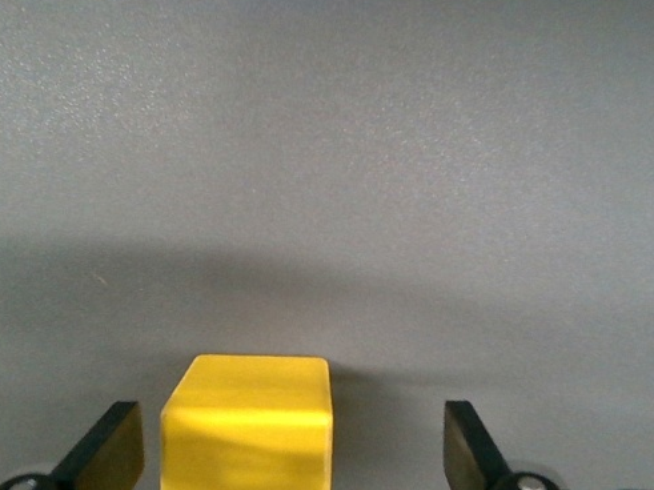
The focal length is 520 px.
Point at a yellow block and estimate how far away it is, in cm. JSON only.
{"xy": [247, 418], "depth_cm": 14.5}
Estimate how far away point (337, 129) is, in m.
0.190
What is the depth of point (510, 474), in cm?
11.1
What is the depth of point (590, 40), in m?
0.191
